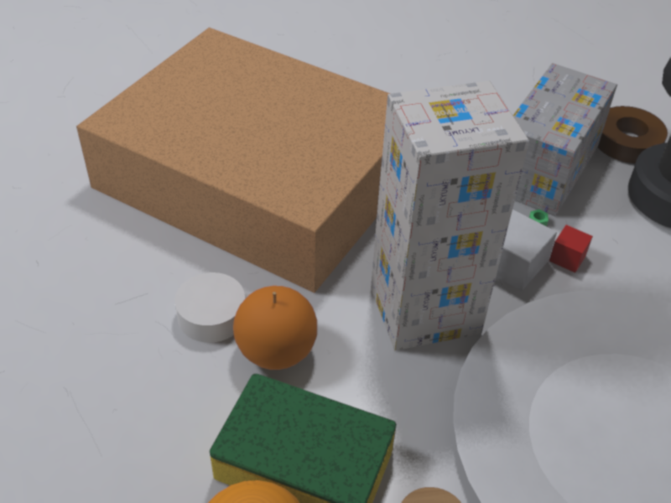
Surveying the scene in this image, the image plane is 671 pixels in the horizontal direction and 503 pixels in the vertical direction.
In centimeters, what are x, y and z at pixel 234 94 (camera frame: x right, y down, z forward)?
(-9.3, -14.4, 77.1)

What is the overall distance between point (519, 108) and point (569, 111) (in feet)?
0.15

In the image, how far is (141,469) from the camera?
586 millimetres

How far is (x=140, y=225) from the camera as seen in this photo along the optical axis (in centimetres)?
75.3

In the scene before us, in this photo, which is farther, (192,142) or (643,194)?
(643,194)

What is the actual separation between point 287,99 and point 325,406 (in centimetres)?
30.9

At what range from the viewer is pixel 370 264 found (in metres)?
0.73

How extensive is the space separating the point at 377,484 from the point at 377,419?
0.140 ft

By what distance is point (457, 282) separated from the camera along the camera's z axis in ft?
2.04

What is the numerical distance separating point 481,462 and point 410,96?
25.6cm

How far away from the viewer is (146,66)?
0.93m

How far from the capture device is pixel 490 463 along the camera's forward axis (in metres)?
0.58

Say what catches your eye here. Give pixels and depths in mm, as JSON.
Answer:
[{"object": "nut", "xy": [540, 216], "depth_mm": 771}]

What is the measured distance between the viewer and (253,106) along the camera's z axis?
0.76 m

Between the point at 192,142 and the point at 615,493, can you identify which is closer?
the point at 615,493

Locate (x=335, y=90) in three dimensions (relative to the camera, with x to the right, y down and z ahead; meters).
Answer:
(0.000, -0.150, 0.779)

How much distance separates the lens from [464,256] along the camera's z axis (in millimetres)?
601
